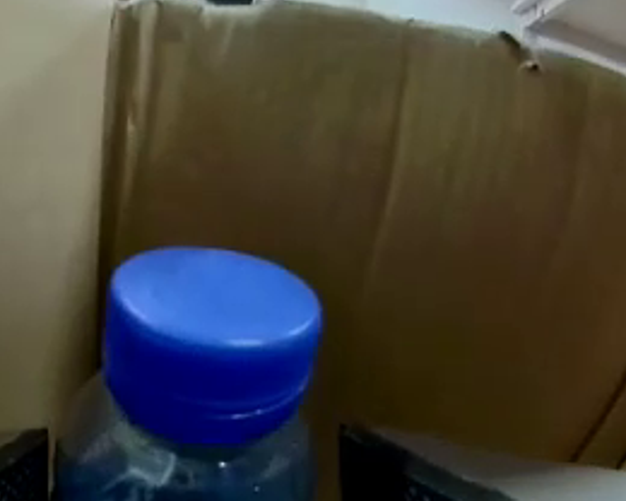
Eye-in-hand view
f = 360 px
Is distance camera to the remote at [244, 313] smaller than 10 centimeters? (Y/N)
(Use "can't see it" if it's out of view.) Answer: can't see it
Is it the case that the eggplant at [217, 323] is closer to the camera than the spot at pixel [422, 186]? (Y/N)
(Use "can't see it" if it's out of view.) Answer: can't see it
